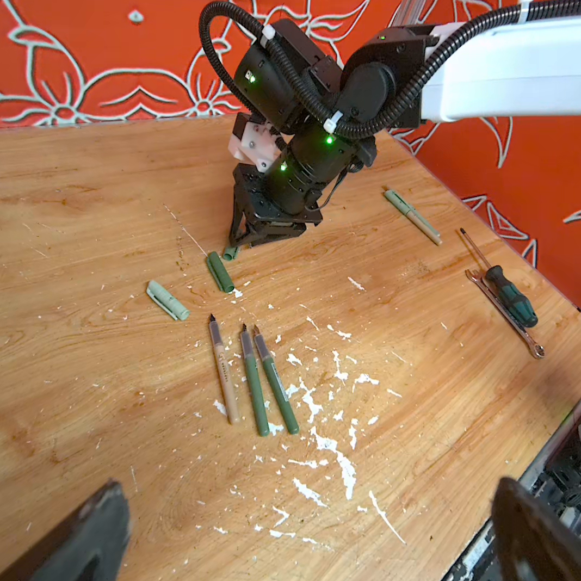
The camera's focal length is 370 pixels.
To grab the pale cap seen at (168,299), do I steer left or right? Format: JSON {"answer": "left"}
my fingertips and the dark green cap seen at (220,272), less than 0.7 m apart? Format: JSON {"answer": true}
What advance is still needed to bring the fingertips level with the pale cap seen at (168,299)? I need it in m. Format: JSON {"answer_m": 0.309}
